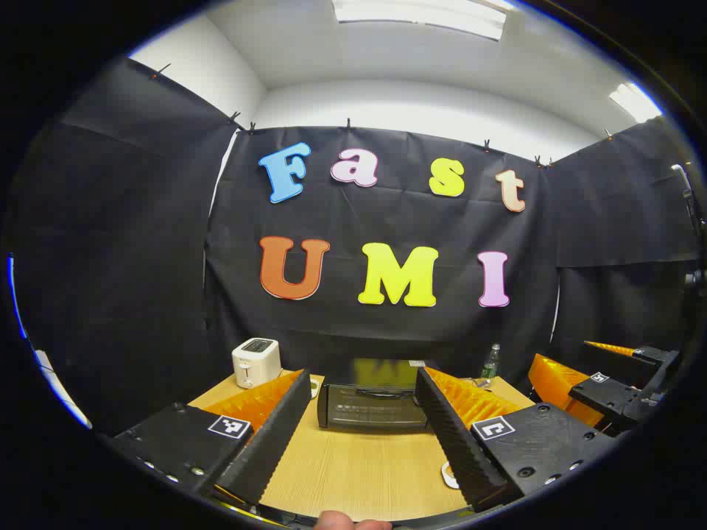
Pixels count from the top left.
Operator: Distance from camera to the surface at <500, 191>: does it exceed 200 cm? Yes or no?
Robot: No.
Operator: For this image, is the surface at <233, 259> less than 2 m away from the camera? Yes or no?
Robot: Yes.
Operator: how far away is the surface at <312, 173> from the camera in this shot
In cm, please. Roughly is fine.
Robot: About 97 cm.
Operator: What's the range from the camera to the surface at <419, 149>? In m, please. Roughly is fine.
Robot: I'd estimate 0.98 m.
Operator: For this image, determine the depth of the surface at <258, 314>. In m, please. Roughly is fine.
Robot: 0.90 m.
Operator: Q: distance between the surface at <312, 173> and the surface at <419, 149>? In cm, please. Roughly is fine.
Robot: About 52 cm apart.
